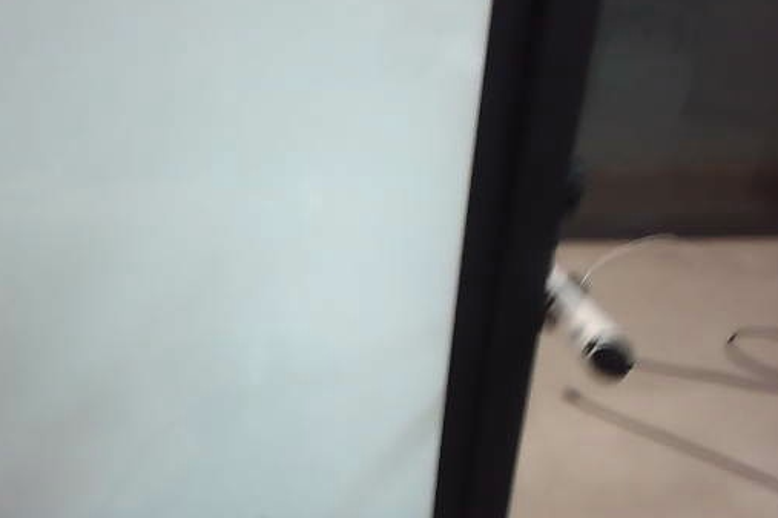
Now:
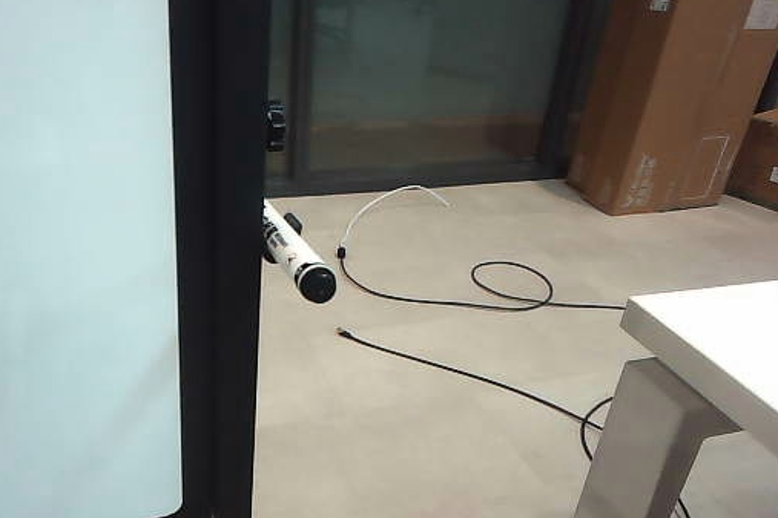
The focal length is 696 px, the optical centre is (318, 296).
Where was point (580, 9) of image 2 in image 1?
out of view
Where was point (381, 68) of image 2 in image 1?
[631, 113]
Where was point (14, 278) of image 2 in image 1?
[302, 330]
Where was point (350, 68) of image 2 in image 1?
[596, 114]
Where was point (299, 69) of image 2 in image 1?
hidden
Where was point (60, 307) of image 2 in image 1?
[337, 360]
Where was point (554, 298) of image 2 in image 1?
out of view
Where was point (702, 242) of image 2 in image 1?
out of view
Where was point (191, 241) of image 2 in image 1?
[467, 307]
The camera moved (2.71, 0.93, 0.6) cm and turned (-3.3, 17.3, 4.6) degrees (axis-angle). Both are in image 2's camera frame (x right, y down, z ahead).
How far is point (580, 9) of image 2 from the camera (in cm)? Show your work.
Match in image 1: out of view, so can't triangulate
Depth ≈ 268.4 cm
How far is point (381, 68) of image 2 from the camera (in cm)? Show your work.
Match in image 1: (631, 113)
Lens distortion: small
Corrected for the turn = (631, 113) rotated by (3.3, -17.3, -4.6) degrees = (390, 71)
Disparity in x = 390 - 381 = 9 px, too small to triangulate
Depth ≈ 251.9 cm
